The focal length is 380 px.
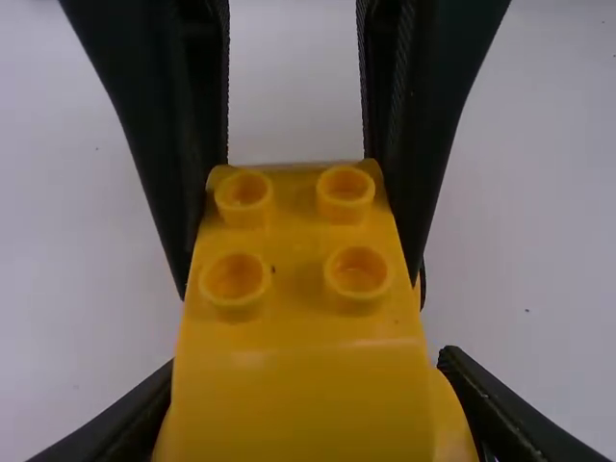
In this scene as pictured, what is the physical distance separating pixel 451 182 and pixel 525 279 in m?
0.049

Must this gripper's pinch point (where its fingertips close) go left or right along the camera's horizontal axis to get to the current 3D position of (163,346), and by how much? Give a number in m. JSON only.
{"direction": "left", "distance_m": 0.047}

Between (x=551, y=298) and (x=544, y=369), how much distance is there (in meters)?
0.024

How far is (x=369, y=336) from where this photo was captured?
0.181ft

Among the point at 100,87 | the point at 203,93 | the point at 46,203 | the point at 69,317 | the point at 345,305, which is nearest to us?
the point at 345,305

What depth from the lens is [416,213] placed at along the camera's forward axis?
70mm

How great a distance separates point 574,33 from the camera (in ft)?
0.757

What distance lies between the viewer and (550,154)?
16.0 cm

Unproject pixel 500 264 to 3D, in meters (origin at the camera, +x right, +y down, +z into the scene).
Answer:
(0.062, 0.010, 0.126)

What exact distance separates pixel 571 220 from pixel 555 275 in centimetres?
2.8

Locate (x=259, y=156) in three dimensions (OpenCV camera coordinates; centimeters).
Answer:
(-2.5, -3.5, 16.7)

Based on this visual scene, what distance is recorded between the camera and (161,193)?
6.4 centimetres

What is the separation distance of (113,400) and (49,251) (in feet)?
0.223

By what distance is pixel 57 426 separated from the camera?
3.91 inches

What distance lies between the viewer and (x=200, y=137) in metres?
0.086

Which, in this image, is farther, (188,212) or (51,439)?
(51,439)

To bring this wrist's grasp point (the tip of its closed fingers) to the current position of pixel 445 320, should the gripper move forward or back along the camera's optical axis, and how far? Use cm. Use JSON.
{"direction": "forward", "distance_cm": 1.9}

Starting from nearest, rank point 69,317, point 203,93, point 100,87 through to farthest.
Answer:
point 203,93 → point 69,317 → point 100,87

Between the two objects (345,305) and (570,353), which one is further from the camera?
(570,353)

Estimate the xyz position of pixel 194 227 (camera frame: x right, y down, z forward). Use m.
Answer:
(-0.022, -0.001, 0.069)

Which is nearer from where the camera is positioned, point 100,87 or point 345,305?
point 345,305

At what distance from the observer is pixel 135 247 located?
137 mm

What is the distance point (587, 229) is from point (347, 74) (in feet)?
0.466

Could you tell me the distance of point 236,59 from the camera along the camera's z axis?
0.229 m

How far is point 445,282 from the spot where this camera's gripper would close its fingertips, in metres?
0.053

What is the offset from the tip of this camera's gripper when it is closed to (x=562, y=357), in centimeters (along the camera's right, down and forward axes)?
(6.9, 0.0, 1.0)

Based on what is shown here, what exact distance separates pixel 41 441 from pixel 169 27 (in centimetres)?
10.7
